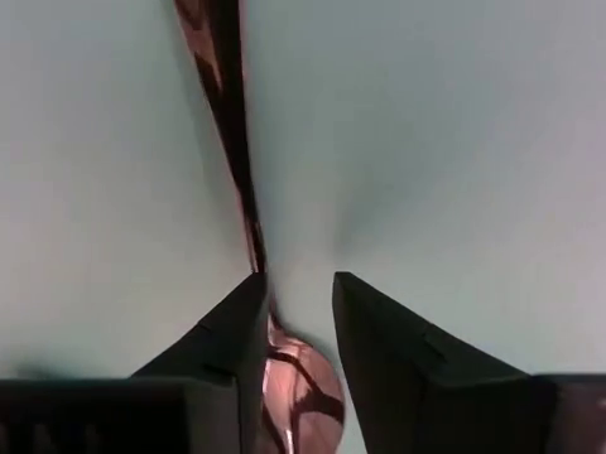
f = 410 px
how far pixel (346, 29) from pixel (24, 217)
Options: 95 mm | 51 mm
95 mm
how far between pixel (398, 175) and pixel (423, 327)
Options: 18 mm | 81 mm | 39 mm
39 mm
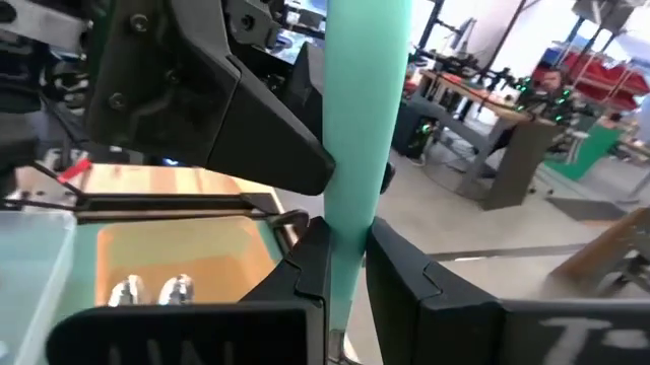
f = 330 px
how far pixel (267, 202) from pixel (531, 26)
Options: 8501 mm | 1101 mm | 4301 mm | 2176 mm
4301 mm
how far between pixel (107, 23) and pixel (480, 187)
Options: 4978 mm | 2482 mm | 1752 mm | 3515 mm
3515 mm
